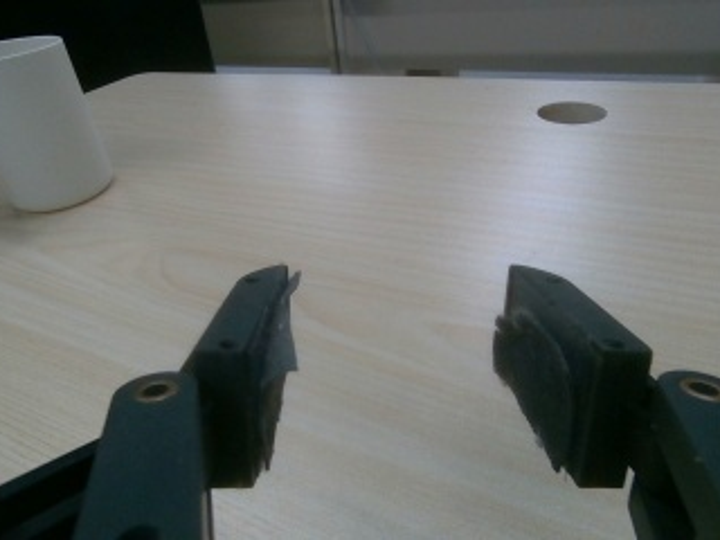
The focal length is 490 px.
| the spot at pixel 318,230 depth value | 273 mm |
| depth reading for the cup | 289 mm |
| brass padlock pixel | no brass padlock in view |
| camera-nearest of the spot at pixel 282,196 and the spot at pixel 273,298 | the spot at pixel 273,298 |
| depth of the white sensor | not in the image |
